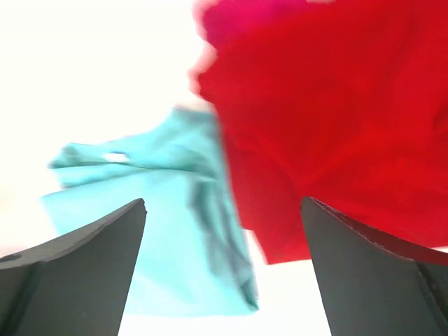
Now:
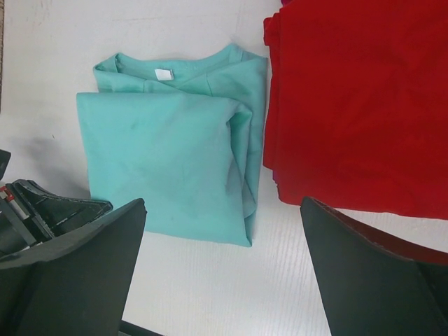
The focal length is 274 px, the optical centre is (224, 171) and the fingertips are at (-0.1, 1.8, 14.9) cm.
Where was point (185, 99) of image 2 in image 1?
[146, 176]
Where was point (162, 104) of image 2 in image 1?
[124, 189]
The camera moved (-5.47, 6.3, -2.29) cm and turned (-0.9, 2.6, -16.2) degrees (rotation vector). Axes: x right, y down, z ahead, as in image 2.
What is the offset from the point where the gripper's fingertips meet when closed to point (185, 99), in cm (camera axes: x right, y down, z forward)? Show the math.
Same point in image 1: (146, 176)
Lens distortion: small
With the camera's turn undone = (146, 176) rotated by (0.9, -2.6, 16.2) degrees = (135, 148)
Shift in x = 135 - 185 = -50 px
Pixels from centre = 135 - 224 = -89 px
Depth = (focal length * move right - pixels from centre * move ahead) / shift = (274 * (-5.47) - (-89) * (-2.29)) / (-50) = (-1498.78 - 203.81) / (-50) = -1702.59 / (-50) = 34.1 cm
Right of the camera ≈ -4.9 cm
Down from the camera ≈ -9.1 cm
Offset = (right, down, depth) - fingertips = (-4.9, -9.1, 34.1) - (-0.1, 1.8, 14.9) = (-4.8, -10.9, 19.2) cm
If I closed now, would that point be between the fingertips? no
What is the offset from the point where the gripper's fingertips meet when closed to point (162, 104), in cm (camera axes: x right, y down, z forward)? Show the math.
Same point in image 1: (124, 189)
Lens distortion: small
With the camera's turn undone = (124, 189) rotated by (0.9, -2.6, 16.2) degrees = (109, 154)
Shift in x = 109 - 162 = -53 px
Pixels from centre = 109 - 224 = -115 px
Depth = (focal length * move right - pixels from centre * move ahead) / shift = (274 * (-5.47) - (-115) * (-2.29)) / (-53) = (-1498.78 - 263.35) / (-53) = -1762.13 / (-53) = 33.2 cm
Right of the camera = (x - centre x) * depth / focal length = (162 - 224) * 33.2 / 274 = -7.5 cm
Down from the camera = (y - centre y) * depth / focal length = (104 - 171) * 33.2 / 274 = -8.1 cm
Offset = (right, down, depth) - fingertips = (-7.5, -8.1, 33.2) - (-0.1, 1.8, 14.9) = (-7.4, -9.9, 18.3) cm
If I closed now, would that point be between the fingertips? no
